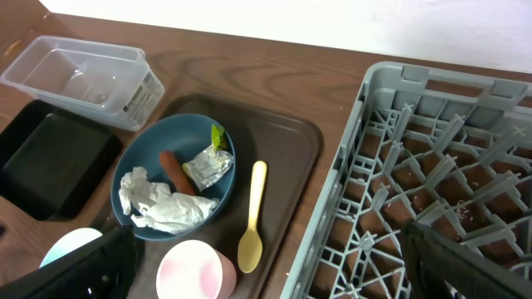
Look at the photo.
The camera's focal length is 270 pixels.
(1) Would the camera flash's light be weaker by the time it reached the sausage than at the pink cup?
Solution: Yes
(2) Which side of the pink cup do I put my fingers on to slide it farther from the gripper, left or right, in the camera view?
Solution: Right
